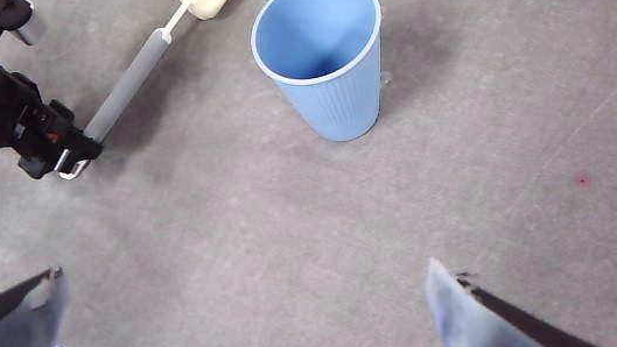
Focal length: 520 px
in gripper frame, up/down to the cup, in centimeters?
=> 3.4 centimetres up
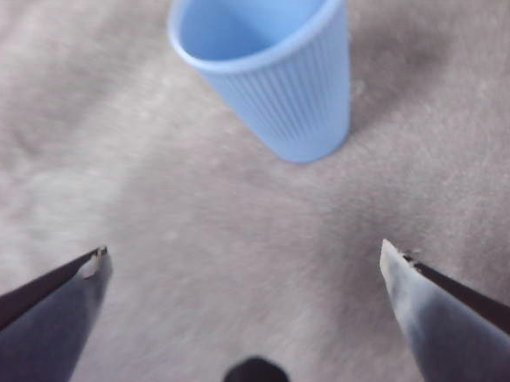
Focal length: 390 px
in gripper frame, up/down to the cup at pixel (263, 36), in centimeters?
=> 6.8 centimetres up
